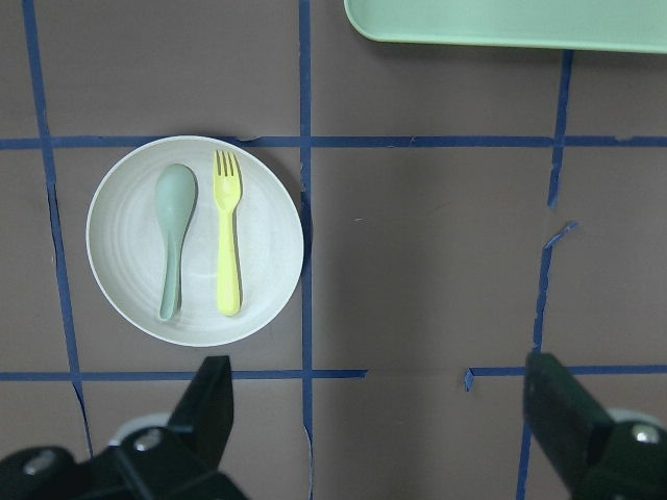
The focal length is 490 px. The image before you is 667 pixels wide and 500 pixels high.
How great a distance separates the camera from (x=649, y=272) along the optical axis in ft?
1.618

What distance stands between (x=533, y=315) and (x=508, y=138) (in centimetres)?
18.2

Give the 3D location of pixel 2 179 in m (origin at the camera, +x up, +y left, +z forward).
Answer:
(0.064, 0.318, 0.454)

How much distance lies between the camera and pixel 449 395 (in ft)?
1.703

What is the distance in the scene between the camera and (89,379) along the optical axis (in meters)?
0.505

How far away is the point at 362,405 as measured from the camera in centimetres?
51.9

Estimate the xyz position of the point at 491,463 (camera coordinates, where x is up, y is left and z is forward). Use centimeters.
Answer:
(-23.9, -16.6, 54.0)

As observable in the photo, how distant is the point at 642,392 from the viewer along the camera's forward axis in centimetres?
52.6

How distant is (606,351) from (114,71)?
21.90 inches

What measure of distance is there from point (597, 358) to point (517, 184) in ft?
0.690

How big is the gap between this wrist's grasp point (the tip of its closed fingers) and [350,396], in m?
0.376

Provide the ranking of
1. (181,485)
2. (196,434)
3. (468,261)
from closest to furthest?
(181,485)
(196,434)
(468,261)

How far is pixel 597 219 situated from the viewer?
47.9 centimetres

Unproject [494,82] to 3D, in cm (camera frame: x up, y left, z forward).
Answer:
(15.1, -13.9, 44.5)

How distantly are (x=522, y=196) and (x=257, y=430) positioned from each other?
366mm

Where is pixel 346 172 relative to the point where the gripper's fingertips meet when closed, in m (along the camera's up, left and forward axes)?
(0.111, 0.007, 0.302)

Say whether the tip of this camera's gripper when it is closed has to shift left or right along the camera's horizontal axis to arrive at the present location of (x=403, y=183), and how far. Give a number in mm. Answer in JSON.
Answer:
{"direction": "right", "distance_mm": 47}

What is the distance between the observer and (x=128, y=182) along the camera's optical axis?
17.74 inches

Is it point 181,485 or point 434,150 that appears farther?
point 434,150

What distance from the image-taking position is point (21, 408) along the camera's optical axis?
0.509 meters

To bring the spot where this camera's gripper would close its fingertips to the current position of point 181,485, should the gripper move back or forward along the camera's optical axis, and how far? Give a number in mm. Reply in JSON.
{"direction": "back", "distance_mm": 79}

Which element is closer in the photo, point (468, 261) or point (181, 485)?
point (181, 485)

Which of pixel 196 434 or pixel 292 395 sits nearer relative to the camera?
pixel 196 434

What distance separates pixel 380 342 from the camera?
503mm

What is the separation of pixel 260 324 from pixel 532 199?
290mm

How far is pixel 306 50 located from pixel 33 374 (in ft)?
1.396

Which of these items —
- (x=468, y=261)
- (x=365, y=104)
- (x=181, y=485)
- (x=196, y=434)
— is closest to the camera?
(x=181, y=485)
